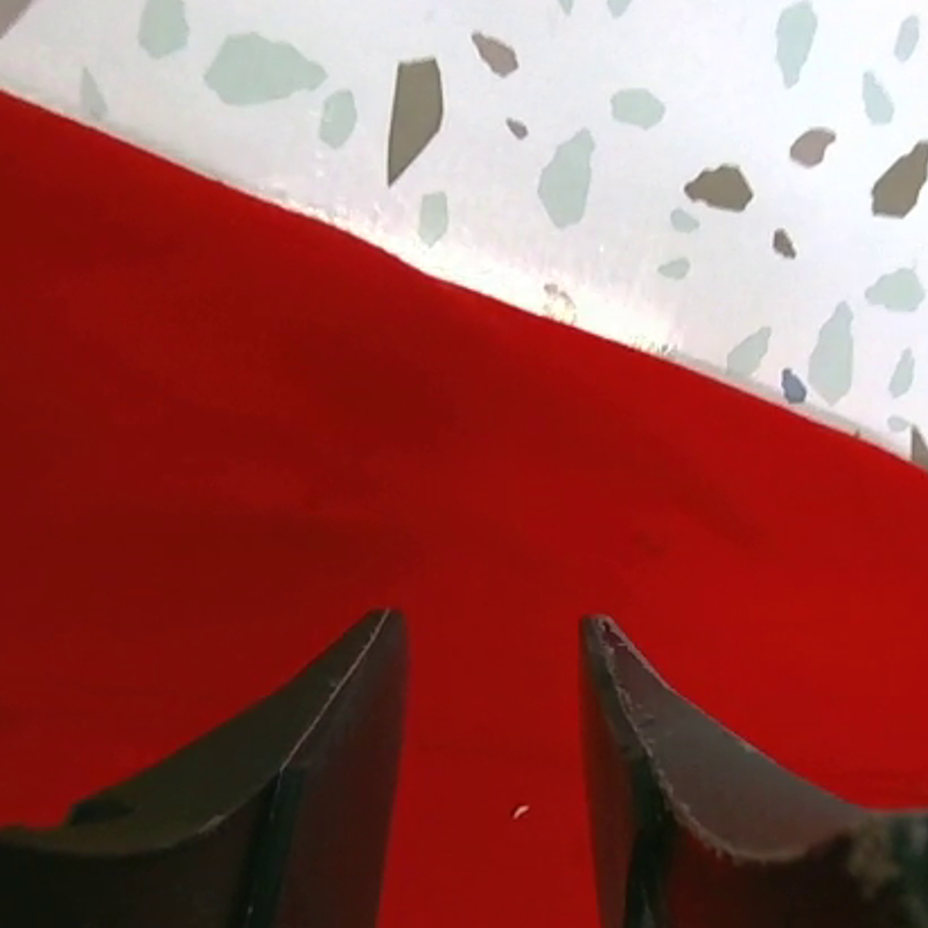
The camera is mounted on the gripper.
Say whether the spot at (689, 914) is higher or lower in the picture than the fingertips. The spot at (689, 914) is lower in the picture.
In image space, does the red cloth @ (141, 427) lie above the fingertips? Yes.
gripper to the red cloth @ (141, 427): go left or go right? Should be left.
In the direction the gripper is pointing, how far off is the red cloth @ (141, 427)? Close to 5 centimeters.
